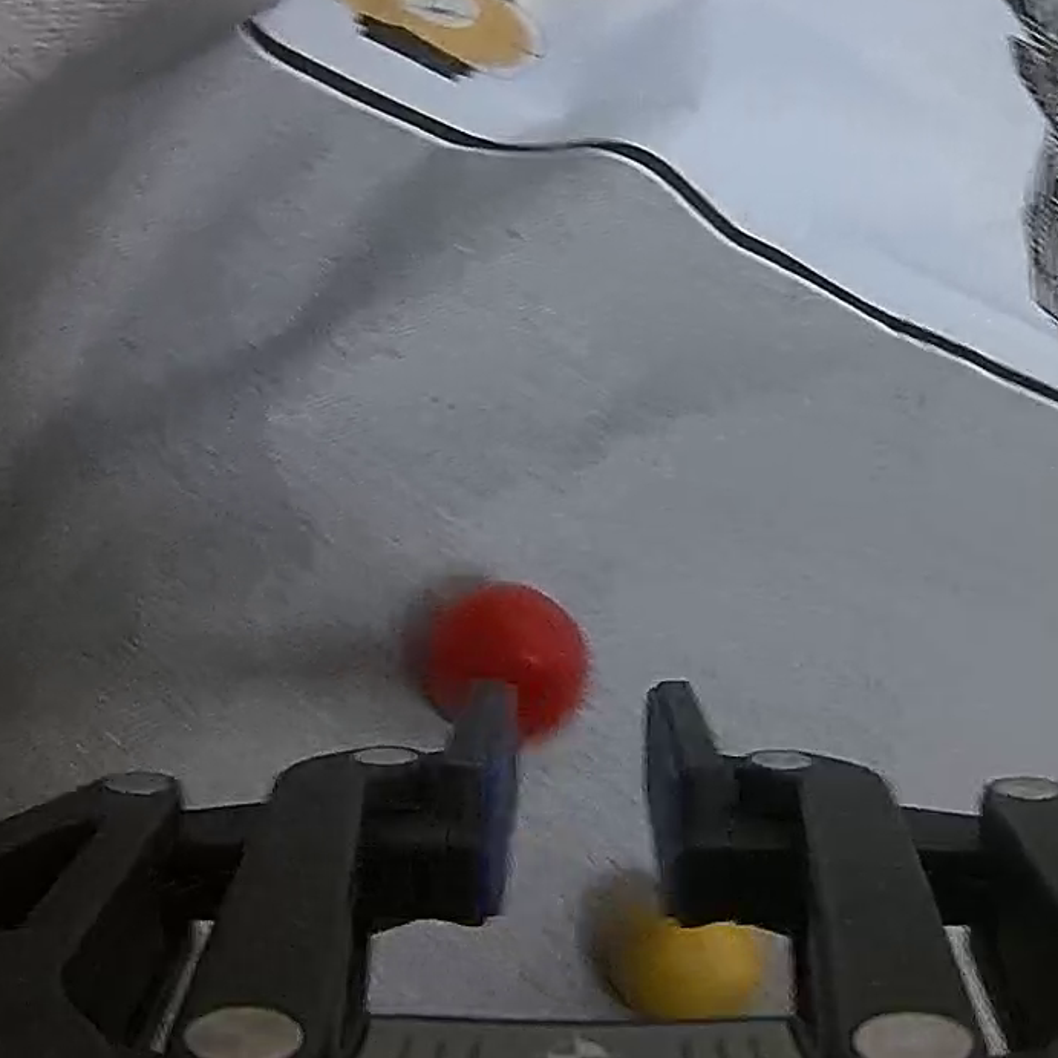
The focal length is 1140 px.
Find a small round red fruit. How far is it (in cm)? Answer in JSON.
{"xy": [509, 634], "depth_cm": 20.4}
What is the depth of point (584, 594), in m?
0.242
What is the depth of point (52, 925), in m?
0.070
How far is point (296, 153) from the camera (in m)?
0.272
